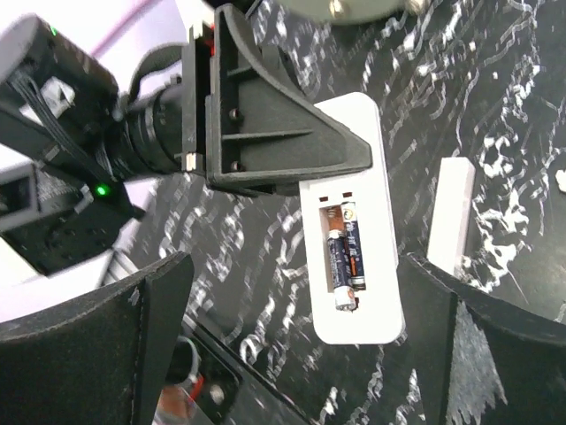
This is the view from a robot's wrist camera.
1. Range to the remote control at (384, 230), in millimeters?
189 mm
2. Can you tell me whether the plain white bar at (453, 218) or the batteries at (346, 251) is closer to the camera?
the batteries
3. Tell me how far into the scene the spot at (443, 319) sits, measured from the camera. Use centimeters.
9.8 cm
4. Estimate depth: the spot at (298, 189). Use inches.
9.3 in
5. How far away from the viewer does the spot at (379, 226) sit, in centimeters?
18.9 cm
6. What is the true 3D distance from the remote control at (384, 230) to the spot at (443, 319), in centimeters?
9.3 cm
